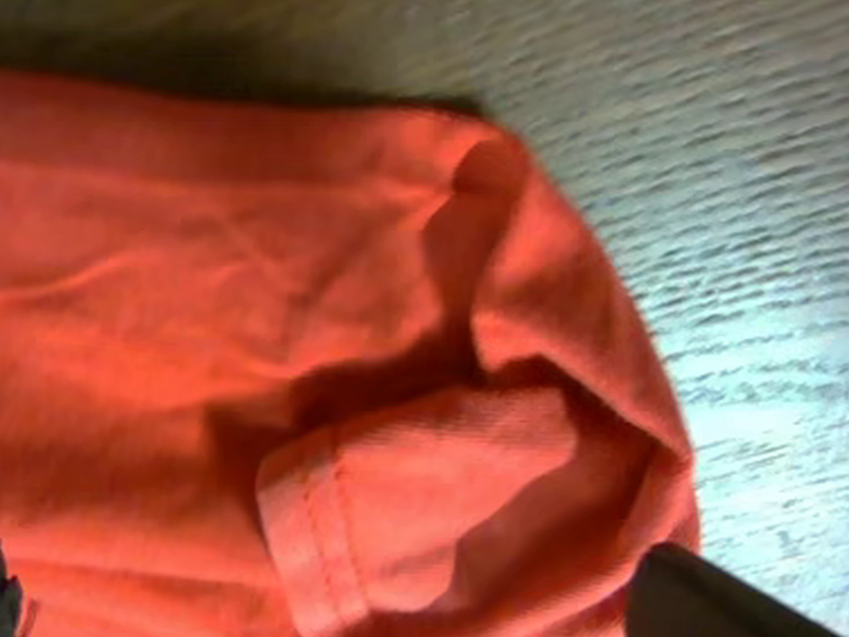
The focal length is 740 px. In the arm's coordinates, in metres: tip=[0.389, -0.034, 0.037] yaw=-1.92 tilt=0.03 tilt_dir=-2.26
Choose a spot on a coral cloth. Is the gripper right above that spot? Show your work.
Coral cloth: pixel (217, 346)
Going straight down, the gripper lands at: (313, 419)
Gap right in the image ≈ -0.017 m
Gap up in the image ≈ 0.011 m
Image right, in the arm's axes = (cos(yaw), sin(yaw)) = (cos(-1.92), sin(-1.92)) = (-0.342, -0.940)
Image up, in the arm's axes = (-sin(yaw), cos(yaw)) = (0.940, -0.342)
Move = gap right × image right + gap up × image up = -0.017 × (-0.342, -0.940) + 0.011 × (0.940, -0.342) = (0.016, 0.012) m
Goal = tip + move = (0.389, -0.034) + (0.016, 0.012) = (0.405, -0.022) m
Distance to move = √(0.016² + 0.012²) = 0.02000 m
Lined up (within 0.02 m)? 0.02000 ≥ 0.02, so no
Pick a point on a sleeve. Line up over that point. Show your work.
Sleeve: pixel (468, 511)
Going straight down, the gripper lands at: (313, 419)
Gap right in the image ≈ 0.027 m
Gap up in the image ≈ -0.017 m
Image right, in the arm's axes = (cos(yaw), sin(yaw)) = (cos(-1.92), sin(-1.92)) = (-0.342, -0.940)
Image up, in the arm's axes = (-sin(yaw), cos(yaw)) = (0.940, -0.342)
Move = gap right × image right + gap up × image up = 0.027 × (-0.342, -0.940) + (-0.017) × (0.940, -0.342) = (-0.025, -0.020) m
Goal = tip + move = (0.389, -0.034) + (-0.025, -0.020) = (0.364, -0.054) m
Distance to move = √((-0.025)² + (-0.020)²) = 0.032 m
Lined up already (within 0.02 m)? 0.032 ≥ 0.02, so no
